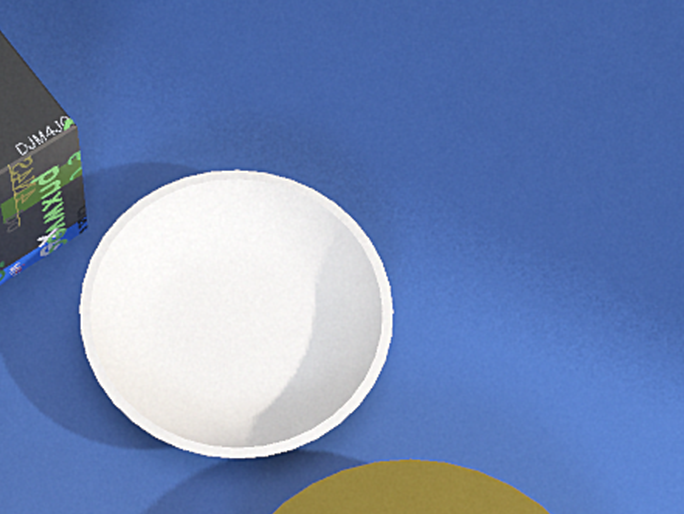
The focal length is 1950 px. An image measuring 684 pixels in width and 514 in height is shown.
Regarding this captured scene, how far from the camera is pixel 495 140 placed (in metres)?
0.620

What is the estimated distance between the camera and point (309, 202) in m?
0.587

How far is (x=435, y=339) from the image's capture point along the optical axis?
59.0 cm

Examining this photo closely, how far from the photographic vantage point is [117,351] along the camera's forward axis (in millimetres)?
569

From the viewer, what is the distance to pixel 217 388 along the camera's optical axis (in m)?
0.574

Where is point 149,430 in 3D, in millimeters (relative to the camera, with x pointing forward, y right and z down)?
(551, -54, 49)

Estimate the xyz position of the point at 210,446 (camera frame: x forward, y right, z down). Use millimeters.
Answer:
(550, -37, 53)

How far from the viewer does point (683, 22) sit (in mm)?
644

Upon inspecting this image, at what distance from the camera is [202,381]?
1.884ft

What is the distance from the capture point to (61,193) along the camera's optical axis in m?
0.564

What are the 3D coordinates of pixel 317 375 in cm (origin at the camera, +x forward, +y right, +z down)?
(57.7, -0.7, 3.5)

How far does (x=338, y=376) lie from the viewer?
1.879 feet
